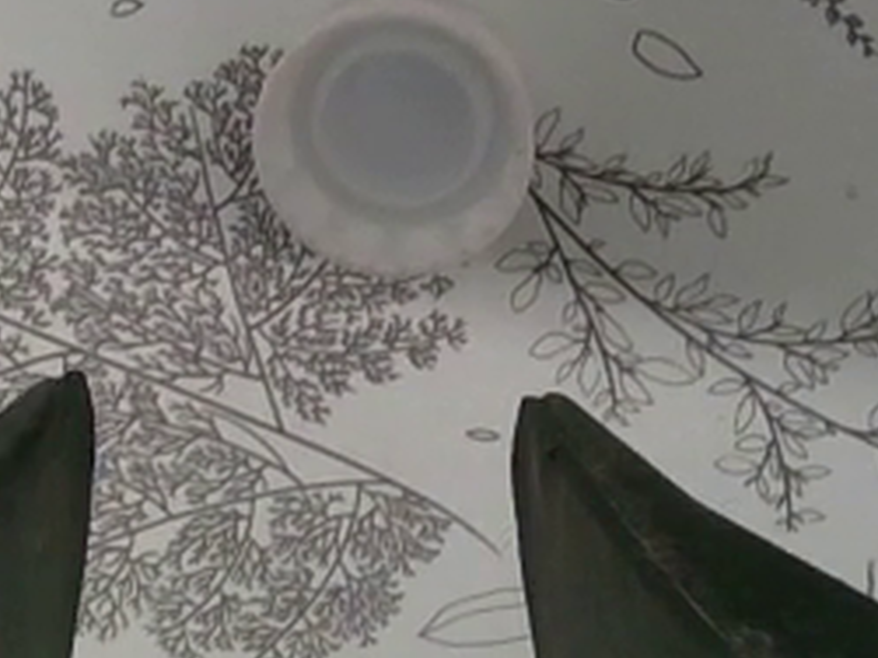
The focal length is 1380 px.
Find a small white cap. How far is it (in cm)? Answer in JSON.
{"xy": [393, 120], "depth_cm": 16.4}
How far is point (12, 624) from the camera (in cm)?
10.7
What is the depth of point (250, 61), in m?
0.166
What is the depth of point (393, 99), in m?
0.163
